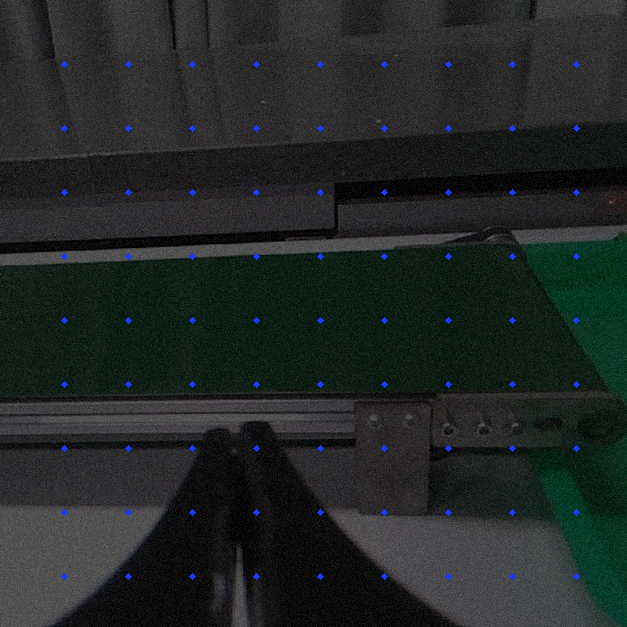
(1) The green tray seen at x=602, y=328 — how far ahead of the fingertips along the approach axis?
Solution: 28.8 centimetres or so.
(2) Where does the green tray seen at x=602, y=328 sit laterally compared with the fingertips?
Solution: Close to 24.1 centimetres to the right.
